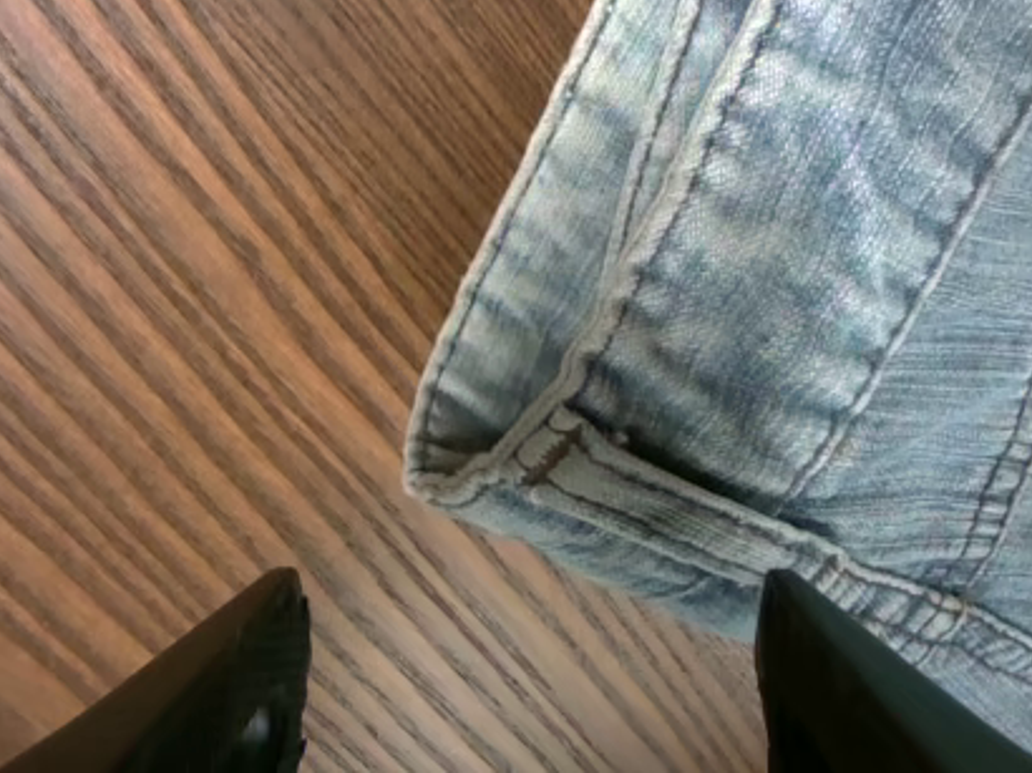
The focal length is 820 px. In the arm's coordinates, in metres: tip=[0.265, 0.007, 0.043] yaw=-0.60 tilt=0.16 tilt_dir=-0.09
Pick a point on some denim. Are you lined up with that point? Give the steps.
Denim: at (894, 336)
Where the gripper would land: (492, 399)
Offset right in the picture ≈ 0.073 m
Offset up in the picture ≈ 0.010 m
Picture right, in the arm's axes = (cos(yaw), sin(yaw)) = (cos(-0.60), sin(-0.60)) = (0.825, -0.565)
Picture up, in the arm's axes = (-sin(yaw), cos(yaw)) = (0.565, 0.825)
Move = offset right × picture right + offset up × picture up = 0.073 × (0.825, -0.565) + 0.010 × (0.565, 0.825) = (0.066, -0.033) m
Goal = tip + move = (0.265, 0.007) + (0.066, -0.033) = (0.331, -0.026) m
Distance to move = √(0.066² + (-0.033)²) = 0.074 m
Lined up (within 0.02 m)? 0.074 ≥ 0.02, so no
